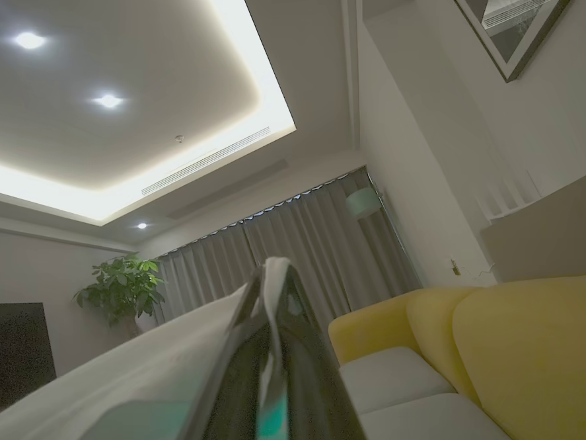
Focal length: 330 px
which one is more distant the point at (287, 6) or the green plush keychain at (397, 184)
This photo doesn't show any green plush keychain.
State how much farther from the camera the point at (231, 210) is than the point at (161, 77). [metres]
1.58m behind.
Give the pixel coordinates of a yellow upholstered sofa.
(561, 355)
